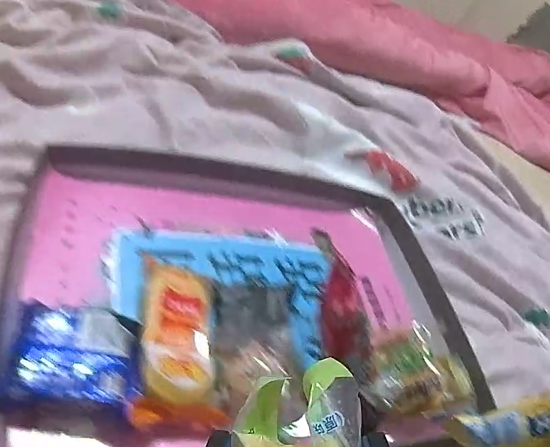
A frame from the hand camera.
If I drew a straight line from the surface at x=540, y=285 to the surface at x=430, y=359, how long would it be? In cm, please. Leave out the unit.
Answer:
27.4
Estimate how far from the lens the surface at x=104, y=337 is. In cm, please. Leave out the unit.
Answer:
18.6
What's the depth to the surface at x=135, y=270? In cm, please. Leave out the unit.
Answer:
25.4
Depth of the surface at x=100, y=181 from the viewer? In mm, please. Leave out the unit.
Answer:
297
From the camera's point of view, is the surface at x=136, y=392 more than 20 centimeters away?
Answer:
No.
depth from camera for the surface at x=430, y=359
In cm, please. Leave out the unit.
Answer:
23.4
